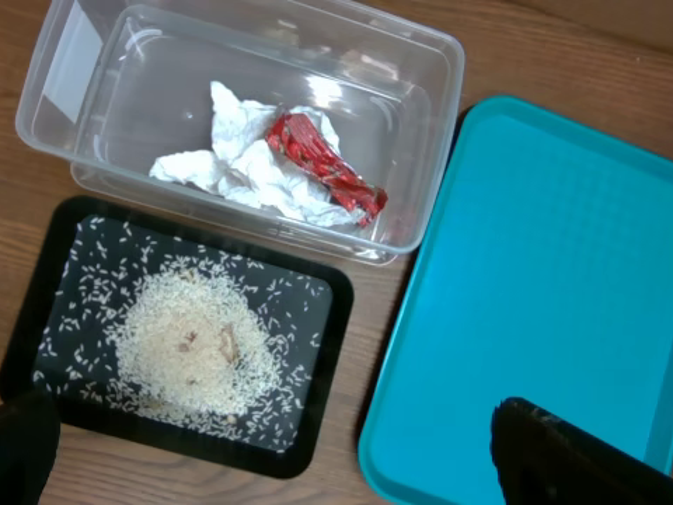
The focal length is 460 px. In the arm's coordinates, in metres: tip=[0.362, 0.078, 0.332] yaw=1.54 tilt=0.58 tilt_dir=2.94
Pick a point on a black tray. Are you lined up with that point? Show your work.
Black tray: pixel (250, 455)
Where the gripper would land: (236, 329)
Offset right in the image ≈ 0.014 m
Offset up in the image ≈ -0.115 m
Image right, in the arm's axes = (cos(yaw), sin(yaw)) = (cos(1.54), sin(1.54)) = (0.031, 1.000)
Image up, in the arm's axes = (-sin(yaw), cos(yaw)) = (-1.000, 0.031)
Move = offset right × image right + offset up × image up = 0.014 × (0.031, 1.000) + (-0.115) × (-1.000, 0.031) = (0.115, 0.010) m
Target = tip + move = (0.362, 0.078) + (0.115, 0.010) = (0.477, 0.088) m
Distance to move = √(0.115² + 0.010²) = 0.115 m
Lined up (within 0.02 m)? 0.115 ≥ 0.02, so no
